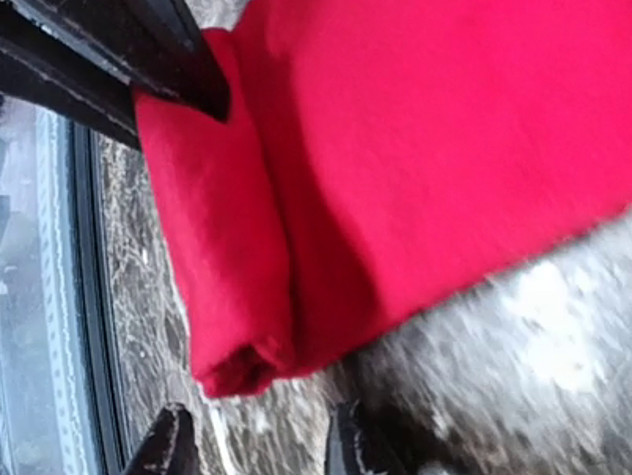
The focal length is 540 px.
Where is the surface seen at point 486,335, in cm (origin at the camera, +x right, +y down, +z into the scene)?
(2.4, 1.4, 7.2)

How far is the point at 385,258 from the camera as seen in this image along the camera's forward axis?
3.18 inches

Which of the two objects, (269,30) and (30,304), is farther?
(30,304)

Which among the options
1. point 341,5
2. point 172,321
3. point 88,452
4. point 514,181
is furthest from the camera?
point 88,452

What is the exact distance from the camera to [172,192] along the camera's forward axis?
0.295 feet

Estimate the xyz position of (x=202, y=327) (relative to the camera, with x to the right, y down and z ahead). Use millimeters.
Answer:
(-18, 14, 83)

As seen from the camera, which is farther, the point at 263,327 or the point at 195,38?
the point at 195,38

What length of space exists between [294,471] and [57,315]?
21.1 cm

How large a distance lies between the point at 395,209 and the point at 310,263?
1.9 cm

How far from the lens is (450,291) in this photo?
0.242 ft

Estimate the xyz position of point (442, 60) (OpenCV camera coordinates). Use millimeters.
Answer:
(18, -25, 73)

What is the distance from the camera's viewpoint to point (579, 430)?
60 mm

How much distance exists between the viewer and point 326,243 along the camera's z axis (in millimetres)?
89

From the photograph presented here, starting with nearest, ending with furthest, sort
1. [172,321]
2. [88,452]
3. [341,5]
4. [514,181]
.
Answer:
[514,181] → [341,5] → [172,321] → [88,452]

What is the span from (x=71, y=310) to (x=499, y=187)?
23.6cm

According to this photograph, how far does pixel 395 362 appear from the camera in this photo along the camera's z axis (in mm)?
85

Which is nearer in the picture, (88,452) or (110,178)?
(110,178)

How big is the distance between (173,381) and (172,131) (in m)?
0.089

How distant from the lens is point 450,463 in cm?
7.5

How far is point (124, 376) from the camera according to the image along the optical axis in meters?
0.189

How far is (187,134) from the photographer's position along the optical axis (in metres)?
0.094

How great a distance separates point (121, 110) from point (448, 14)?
0.060 metres

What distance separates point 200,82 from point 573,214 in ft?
0.226
